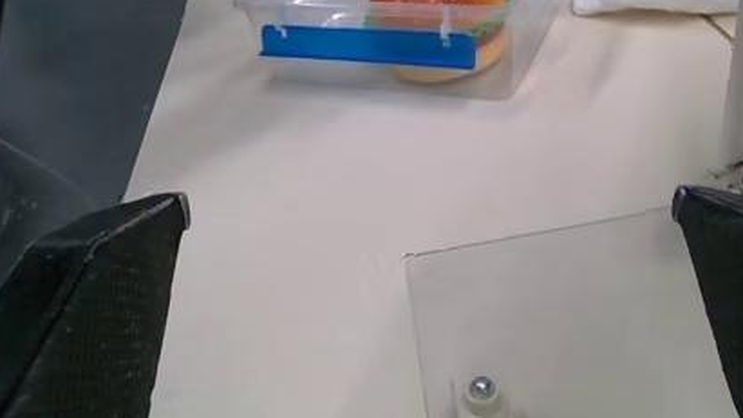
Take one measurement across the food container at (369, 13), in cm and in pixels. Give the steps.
Actual span ≈ 20.4 cm
Endpoints: (248, 15), (554, 12)
Span in pixels = √((554 − 248)² + (15 − 12)²) = 306 px
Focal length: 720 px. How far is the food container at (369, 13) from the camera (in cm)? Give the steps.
Depth = focal length × actual span ÷ span in pixels = 720 × 20.4 ÷ 306 = 48.0 cm
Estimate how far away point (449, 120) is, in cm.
44.4
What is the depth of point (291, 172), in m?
0.427
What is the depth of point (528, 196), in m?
0.375
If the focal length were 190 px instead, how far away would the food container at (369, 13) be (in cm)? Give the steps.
Depth = focal length × actual span ÷ span in pixels = 190 × 20.4 ÷ 306 = 12.7 cm
